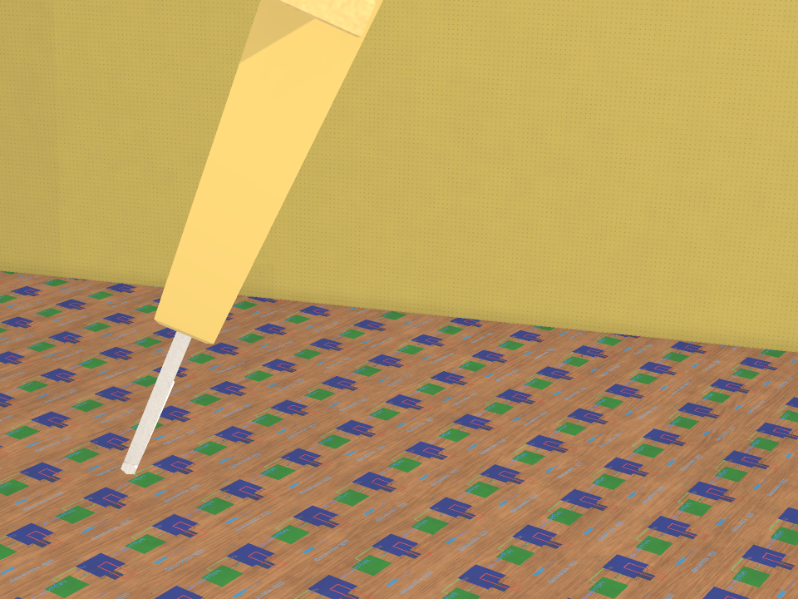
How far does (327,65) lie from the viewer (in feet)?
0.724

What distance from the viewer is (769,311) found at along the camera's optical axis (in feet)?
11.410

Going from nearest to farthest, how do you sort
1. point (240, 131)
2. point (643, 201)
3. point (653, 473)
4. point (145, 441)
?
point (240, 131) → point (145, 441) → point (653, 473) → point (643, 201)

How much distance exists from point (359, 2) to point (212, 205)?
0.220ft

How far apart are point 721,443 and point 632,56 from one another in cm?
102.7

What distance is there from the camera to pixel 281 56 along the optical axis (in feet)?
0.724

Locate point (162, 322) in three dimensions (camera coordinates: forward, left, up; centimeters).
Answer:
(25.7, 4.5, -0.4)

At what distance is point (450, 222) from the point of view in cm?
362.0

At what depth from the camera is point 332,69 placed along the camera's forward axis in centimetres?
22.1

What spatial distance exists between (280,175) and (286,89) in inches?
0.67

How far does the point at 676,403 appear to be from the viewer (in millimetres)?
3153

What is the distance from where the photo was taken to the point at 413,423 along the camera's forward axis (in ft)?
9.885

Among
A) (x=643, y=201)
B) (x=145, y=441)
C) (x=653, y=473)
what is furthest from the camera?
(x=643, y=201)

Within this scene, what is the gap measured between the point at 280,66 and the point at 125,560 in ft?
7.533

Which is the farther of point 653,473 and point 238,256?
point 653,473

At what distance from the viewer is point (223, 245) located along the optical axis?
24.4cm

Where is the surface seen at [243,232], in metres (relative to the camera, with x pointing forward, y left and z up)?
(0.242, 0.028, 0.012)

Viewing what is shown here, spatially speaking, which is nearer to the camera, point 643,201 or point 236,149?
point 236,149

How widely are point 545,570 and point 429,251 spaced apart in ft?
4.624

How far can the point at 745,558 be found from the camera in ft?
8.074

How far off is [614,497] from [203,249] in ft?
8.250

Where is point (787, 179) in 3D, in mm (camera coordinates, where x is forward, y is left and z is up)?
(3364, -978, 302)
